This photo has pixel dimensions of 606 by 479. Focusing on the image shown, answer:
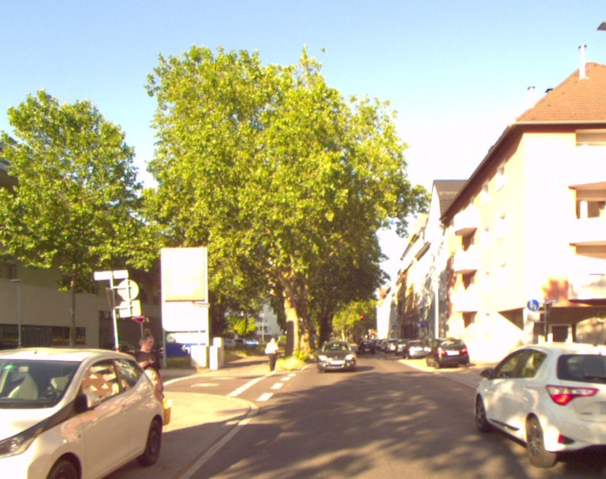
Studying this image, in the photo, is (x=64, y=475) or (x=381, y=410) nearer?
(x=64, y=475)

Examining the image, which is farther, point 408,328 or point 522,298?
point 408,328

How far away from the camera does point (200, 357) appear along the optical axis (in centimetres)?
2585

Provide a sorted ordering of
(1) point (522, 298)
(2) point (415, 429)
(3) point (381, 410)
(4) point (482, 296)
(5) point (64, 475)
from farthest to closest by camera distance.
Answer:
(4) point (482, 296), (1) point (522, 298), (3) point (381, 410), (2) point (415, 429), (5) point (64, 475)

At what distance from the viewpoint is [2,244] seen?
113 feet

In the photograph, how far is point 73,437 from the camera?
180 inches

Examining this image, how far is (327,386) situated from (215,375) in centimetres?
782

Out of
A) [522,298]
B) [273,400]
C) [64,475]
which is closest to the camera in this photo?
[64,475]

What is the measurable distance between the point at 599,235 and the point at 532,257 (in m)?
3.10

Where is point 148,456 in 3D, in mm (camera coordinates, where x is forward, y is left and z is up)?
(6359, 1930, -2714)

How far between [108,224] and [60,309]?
1364 centimetres

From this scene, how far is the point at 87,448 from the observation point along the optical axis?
15.4ft

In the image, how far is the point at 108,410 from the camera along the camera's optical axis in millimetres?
5588

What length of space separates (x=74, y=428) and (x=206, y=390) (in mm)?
12791

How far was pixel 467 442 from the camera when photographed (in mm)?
7765

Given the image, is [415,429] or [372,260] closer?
[415,429]

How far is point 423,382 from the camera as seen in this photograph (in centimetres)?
1786

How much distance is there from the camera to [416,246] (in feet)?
225

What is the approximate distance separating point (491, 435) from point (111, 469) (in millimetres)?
5334

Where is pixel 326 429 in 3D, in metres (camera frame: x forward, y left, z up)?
(9.32, -0.45, -3.51)

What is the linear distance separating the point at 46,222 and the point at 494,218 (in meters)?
24.8

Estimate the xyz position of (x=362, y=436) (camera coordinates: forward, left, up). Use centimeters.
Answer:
(848, -102, -332)

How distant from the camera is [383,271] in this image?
62319 millimetres
